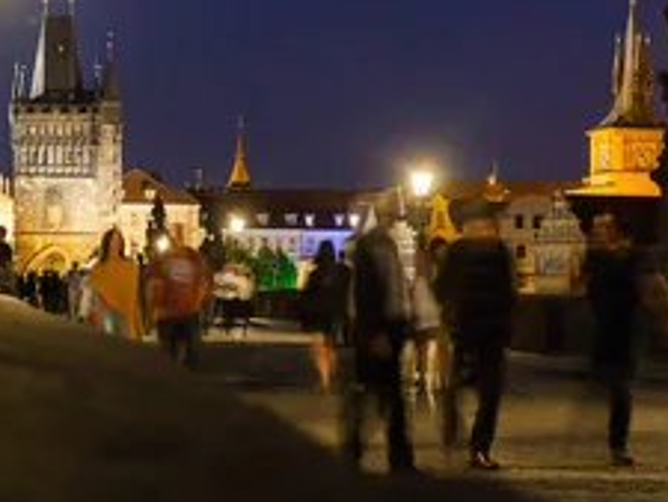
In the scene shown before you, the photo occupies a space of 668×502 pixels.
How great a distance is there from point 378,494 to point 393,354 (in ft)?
34.9

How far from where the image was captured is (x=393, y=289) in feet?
43.0

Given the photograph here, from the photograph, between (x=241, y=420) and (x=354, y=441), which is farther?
(x=354, y=441)

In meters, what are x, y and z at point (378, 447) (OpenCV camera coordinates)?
(0.32, 1.42, 15.84)

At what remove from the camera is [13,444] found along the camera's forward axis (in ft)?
7.53

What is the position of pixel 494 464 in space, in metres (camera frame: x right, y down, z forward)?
(1.06, 1.41, 14.56)

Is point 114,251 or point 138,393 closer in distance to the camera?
point 138,393

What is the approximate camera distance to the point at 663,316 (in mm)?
15859

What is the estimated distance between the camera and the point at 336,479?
8.70 ft

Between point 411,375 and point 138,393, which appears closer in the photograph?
point 138,393

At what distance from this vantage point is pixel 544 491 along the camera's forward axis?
42.0ft

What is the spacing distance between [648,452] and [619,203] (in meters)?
63.8

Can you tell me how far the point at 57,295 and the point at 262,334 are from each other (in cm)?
1115

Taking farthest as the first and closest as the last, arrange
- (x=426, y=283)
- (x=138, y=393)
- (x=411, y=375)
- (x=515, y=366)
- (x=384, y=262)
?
(x=515, y=366)
(x=411, y=375)
(x=426, y=283)
(x=384, y=262)
(x=138, y=393)

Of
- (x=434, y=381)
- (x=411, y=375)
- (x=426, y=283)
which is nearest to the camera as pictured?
(x=426, y=283)

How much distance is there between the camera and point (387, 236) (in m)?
13.5

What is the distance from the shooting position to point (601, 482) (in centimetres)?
1383

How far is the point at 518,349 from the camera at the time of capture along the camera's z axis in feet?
138

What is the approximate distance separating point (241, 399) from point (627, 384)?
12074 mm

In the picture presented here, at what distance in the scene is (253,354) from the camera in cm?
3669

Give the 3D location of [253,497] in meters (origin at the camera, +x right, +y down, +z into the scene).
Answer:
(-0.09, 0.26, 2.34)

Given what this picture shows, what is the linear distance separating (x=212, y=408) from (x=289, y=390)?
22042 millimetres

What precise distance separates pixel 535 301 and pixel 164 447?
38.5 meters
